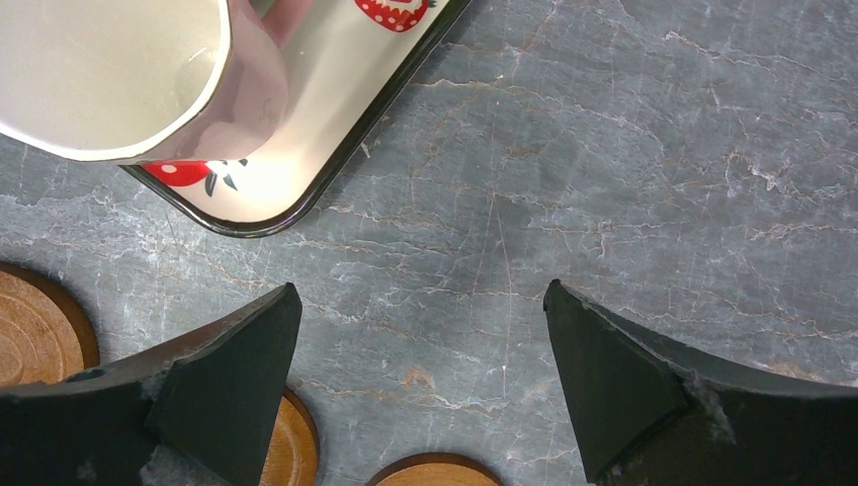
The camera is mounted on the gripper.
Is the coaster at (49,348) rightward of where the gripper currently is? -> Nope
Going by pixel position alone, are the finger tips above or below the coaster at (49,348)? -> In the picture, the finger tips are above the coaster at (49,348).
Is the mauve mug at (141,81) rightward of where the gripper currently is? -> Nope
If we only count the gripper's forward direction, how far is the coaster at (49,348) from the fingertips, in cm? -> Looks like 2.5cm.
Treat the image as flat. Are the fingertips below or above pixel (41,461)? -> In the image, the fingertips are above pixel (41,461).
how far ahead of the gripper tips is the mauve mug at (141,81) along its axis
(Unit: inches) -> The mauve mug at (141,81) is 3.8in ahead.
